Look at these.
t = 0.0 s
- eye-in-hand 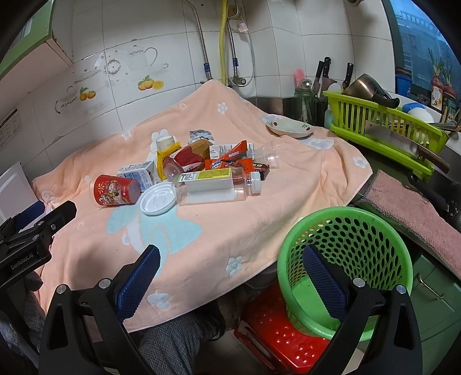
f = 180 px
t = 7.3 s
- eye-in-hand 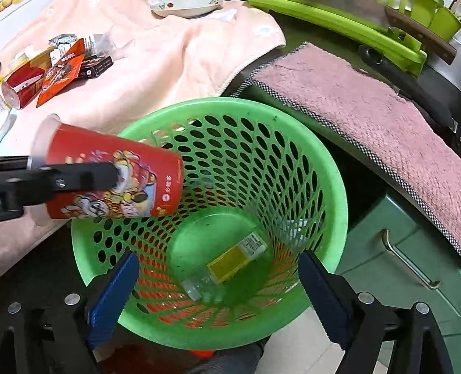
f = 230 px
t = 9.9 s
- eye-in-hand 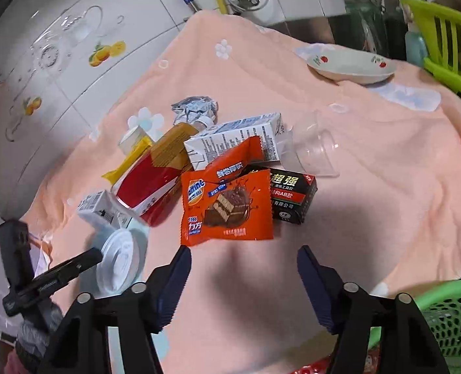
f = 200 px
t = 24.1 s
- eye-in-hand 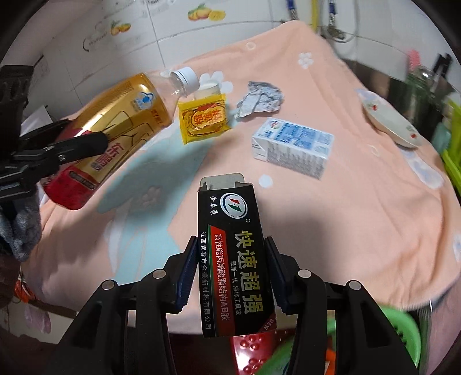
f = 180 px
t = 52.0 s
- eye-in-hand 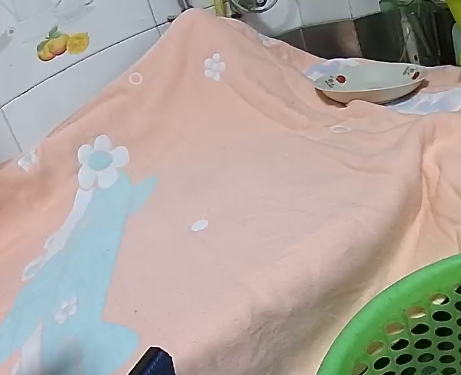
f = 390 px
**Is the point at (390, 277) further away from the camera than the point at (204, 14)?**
Nope.

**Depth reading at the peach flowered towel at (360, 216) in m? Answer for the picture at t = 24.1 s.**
0.171 m.

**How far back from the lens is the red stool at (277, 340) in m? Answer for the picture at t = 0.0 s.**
0.330 m.

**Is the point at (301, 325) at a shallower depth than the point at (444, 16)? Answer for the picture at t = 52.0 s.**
Yep.

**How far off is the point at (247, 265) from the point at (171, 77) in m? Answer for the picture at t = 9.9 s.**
0.434 m.

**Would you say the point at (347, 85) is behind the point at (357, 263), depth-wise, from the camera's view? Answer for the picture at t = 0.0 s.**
Yep.

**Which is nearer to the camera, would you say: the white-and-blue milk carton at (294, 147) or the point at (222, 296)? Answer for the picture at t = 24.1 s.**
The point at (222, 296).

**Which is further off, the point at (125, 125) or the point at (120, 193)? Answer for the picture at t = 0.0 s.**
The point at (125, 125).

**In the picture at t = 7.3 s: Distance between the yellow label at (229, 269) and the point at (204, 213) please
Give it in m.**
0.111 m.

